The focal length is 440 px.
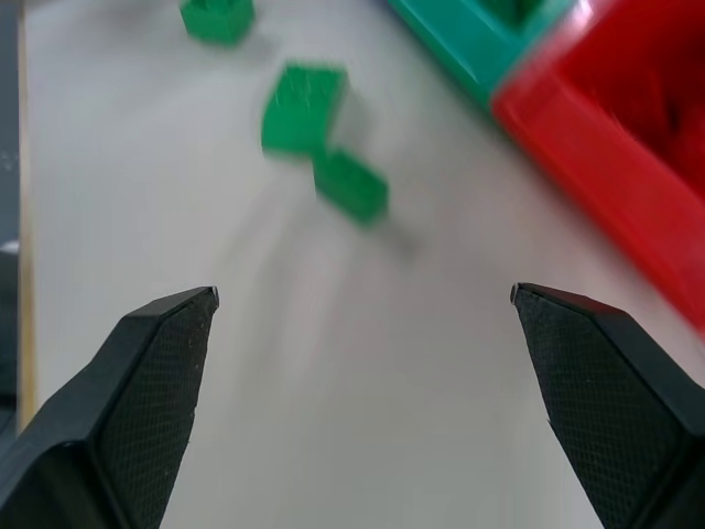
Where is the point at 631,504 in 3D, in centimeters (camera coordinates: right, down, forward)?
(4.2, 3.6, 6.3)

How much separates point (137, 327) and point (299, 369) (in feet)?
0.315

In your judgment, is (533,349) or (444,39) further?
(444,39)

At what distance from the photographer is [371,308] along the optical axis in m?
0.175

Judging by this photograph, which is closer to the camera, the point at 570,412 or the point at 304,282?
the point at 570,412

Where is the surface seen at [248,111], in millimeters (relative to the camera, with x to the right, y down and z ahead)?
(-55, -84, 243)

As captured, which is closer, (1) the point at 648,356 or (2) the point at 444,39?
(1) the point at 648,356

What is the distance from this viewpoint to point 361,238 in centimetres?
19.3

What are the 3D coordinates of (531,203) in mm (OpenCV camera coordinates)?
(84, -27, 197)

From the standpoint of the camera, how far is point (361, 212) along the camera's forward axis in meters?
0.195

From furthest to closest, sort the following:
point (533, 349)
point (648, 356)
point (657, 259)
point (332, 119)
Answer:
point (332, 119) → point (657, 259) → point (533, 349) → point (648, 356)

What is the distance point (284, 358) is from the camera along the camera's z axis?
0.539 feet

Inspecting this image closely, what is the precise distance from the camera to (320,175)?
0.203 m

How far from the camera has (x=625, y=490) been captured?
0.065 metres

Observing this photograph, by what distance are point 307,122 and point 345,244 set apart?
0.066 meters

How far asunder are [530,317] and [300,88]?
0.576 feet

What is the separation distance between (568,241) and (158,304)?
0.166m

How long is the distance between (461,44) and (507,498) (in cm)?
20.9

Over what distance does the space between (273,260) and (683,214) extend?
0.156m

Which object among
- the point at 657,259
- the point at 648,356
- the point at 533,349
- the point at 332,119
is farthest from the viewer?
the point at 332,119

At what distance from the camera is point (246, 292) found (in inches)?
7.13

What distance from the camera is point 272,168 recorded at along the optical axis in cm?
21.9

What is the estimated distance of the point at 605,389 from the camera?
6.9 centimetres
